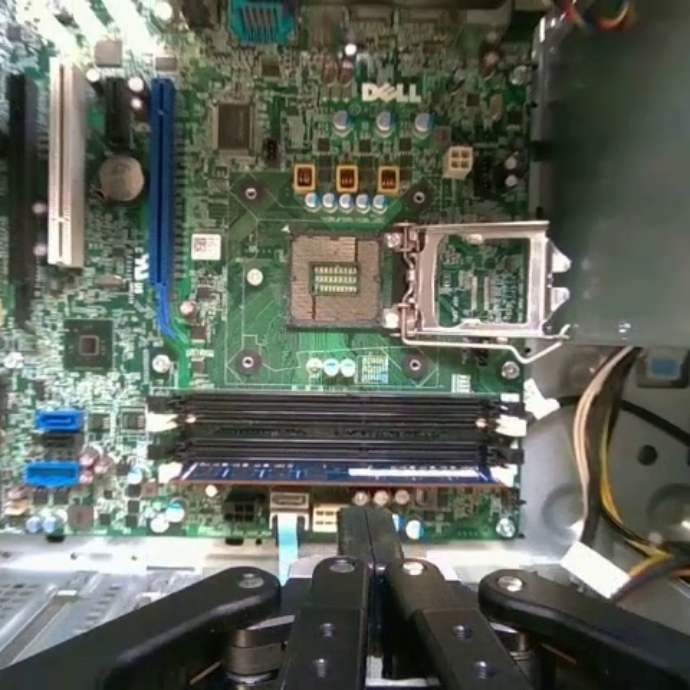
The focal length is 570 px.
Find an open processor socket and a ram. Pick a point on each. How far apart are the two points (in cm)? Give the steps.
Open processor socket: at (338, 278), depth: about 25.5 cm
Ram: at (338, 469), depth: about 24.4 cm
Difference in the image plane: about 8.3 cm
Depth difference = 25.5 - 24.4 = 1.1 cm
Distance = sqrt(difference in the image plane^2 + depth difference^2) = sqrt(8.3^2 + 1.1^2) = 8.4 cm
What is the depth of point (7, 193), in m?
0.25
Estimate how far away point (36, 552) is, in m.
0.27
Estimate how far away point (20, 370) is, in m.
0.26
